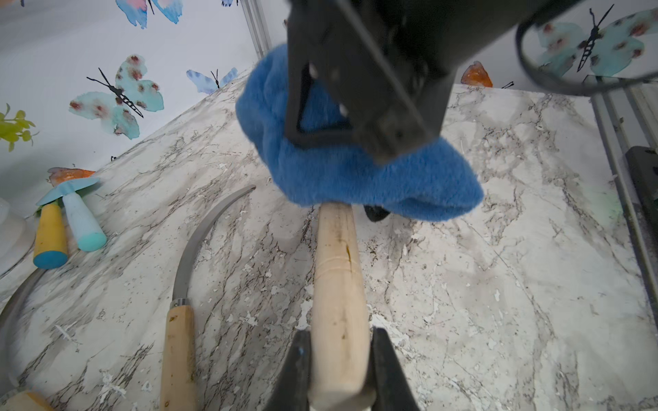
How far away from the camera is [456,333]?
192 mm

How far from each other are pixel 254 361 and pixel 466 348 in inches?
6.81

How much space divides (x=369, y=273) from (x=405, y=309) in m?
0.044

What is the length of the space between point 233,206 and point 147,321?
0.142 m

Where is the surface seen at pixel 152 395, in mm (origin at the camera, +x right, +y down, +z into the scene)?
(-146, 141, 186)

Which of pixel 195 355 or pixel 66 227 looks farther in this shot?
pixel 66 227

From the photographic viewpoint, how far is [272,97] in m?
0.133

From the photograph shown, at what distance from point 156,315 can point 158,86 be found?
0.445 metres

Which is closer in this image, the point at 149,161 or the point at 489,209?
the point at 489,209

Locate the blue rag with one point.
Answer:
[373, 182]

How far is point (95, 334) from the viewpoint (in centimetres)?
22.2

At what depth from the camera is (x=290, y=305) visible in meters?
0.219

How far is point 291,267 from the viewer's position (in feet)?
0.798

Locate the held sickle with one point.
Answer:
[336,270]

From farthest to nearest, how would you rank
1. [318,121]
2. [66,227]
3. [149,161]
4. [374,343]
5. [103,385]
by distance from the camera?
1. [149,161]
2. [66,227]
3. [103,385]
4. [318,121]
5. [374,343]

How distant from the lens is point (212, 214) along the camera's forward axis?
0.959ft

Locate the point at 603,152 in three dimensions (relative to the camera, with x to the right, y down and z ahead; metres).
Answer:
(0.354, -0.070, 0.301)

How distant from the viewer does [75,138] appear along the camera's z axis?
0.388 meters

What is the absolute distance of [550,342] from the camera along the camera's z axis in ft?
0.595
